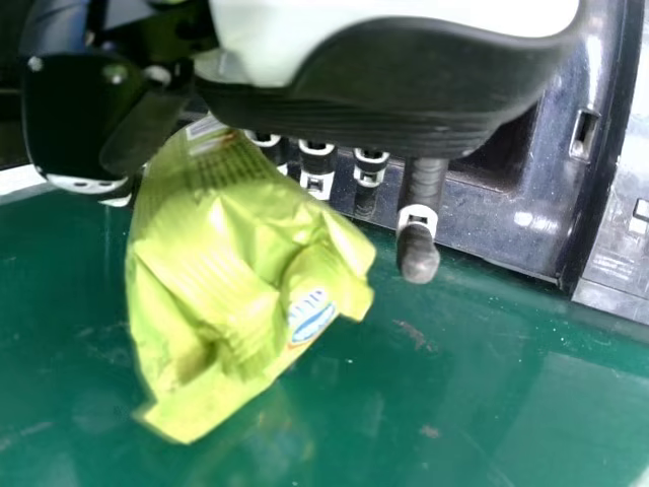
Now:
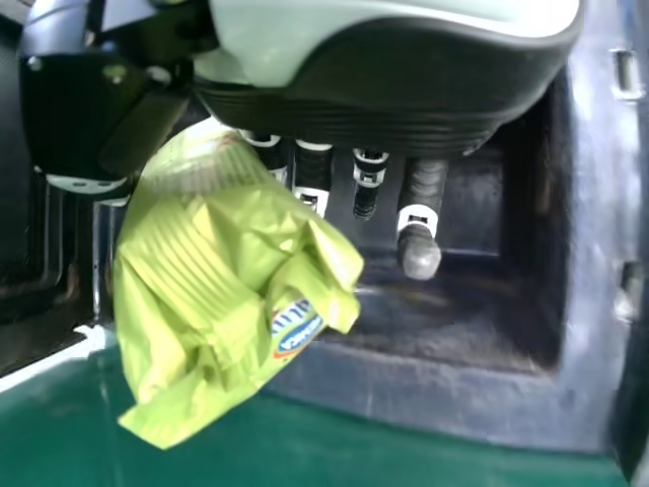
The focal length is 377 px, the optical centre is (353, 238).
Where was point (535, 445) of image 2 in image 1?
[491, 257]
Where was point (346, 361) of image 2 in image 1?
[339, 159]
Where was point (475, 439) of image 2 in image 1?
[439, 241]
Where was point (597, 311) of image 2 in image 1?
[559, 146]
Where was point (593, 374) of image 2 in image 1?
[549, 201]
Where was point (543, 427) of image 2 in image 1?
[499, 240]
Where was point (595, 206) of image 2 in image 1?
[570, 60]
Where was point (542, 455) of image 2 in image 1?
[495, 266]
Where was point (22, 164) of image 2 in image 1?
out of view
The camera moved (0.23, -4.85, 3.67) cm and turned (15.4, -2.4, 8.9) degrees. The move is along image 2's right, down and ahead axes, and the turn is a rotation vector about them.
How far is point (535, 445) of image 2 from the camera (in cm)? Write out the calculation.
Same point in image 1: (491, 257)
Lens distortion: too large to triangulate
Estimated depth ≈ 15.2 cm
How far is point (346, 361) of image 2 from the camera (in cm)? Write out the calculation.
Same point in image 1: (339, 159)
Lens distortion: small
Corrected for the turn = (339, 159) rotated by (-15.4, 2.4, -8.9) degrees = (351, 263)
Shift in y = 263 - 361 = -98 px
Pixels from centre = 263 - 238 = 25 px
Depth = (focal length · move down - pixels from centre · move ahead) / shift = (377 · (-4.85) - 25 · 3.67) / (-98) = (-1828.45 - 91.75) / (-98) = -1920.2 / (-98) = 19.6 cm
